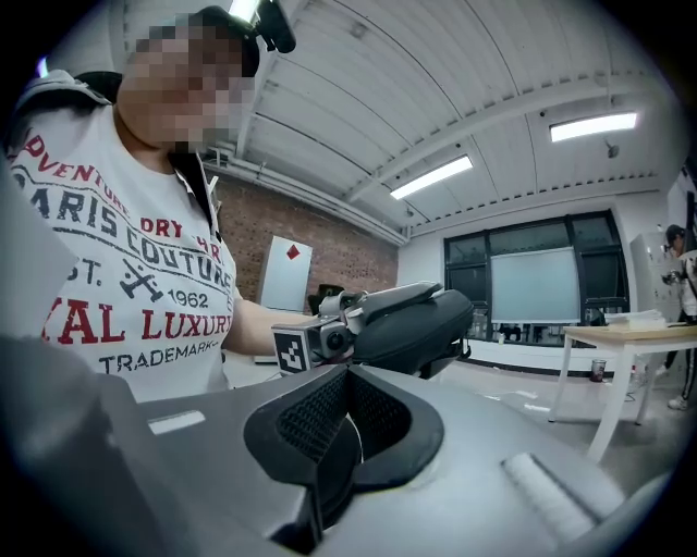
The Euclidean distance from the surface at 382,269 to the surface at 365,283 measures 64 cm.
In this image, the depth of the surface at 365,283 is roughly 347 cm.
The surface at 454,182 appears at a camera distance of 212 cm.
